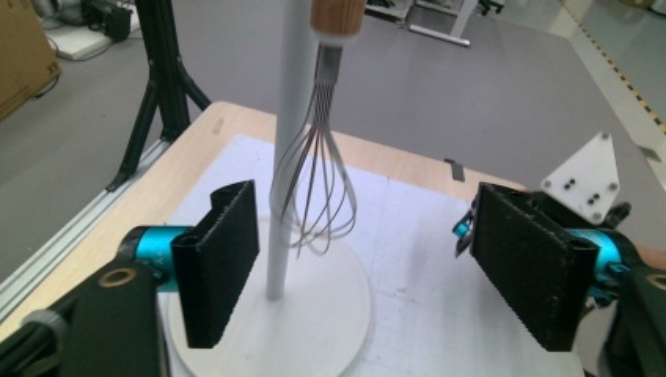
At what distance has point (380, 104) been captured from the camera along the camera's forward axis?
1.90 metres

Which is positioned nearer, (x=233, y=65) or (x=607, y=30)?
(x=233, y=65)

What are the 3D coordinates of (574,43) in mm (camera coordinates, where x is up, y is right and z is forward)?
(1445, 2426, 3369)

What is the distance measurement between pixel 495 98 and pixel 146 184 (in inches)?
88.50

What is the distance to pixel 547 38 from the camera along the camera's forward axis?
3.33m

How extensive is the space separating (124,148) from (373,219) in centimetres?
125.7

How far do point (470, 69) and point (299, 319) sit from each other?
255.2 centimetres

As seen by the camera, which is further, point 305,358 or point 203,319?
point 305,358

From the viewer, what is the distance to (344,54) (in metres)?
2.29

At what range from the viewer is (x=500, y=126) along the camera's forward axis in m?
1.95

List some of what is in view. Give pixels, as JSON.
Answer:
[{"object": "wire whisk", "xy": [314, 189]}, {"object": "wooden handle", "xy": [338, 16]}]

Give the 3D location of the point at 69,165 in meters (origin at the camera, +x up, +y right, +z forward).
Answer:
(0.080, -0.958, 1.235)

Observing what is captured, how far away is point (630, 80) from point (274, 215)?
12.401 feet

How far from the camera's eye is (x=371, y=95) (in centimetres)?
196.0

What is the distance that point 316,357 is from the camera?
319mm

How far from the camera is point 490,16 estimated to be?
3.53 meters

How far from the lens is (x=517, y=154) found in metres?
1.77

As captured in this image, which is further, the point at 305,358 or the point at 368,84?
the point at 368,84
